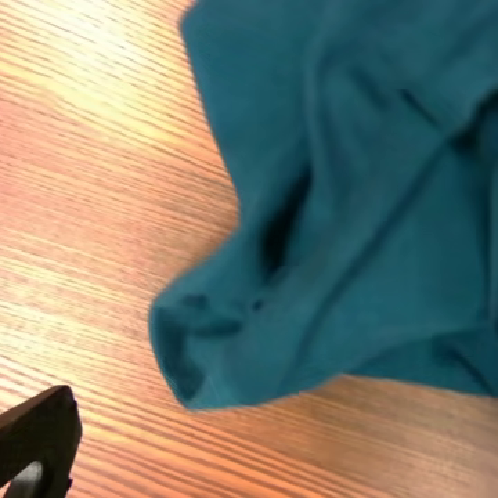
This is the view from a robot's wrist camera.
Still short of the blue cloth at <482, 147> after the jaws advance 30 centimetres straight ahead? No
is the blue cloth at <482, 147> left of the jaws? No
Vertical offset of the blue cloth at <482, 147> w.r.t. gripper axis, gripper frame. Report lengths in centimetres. Up by 2.7 centimetres
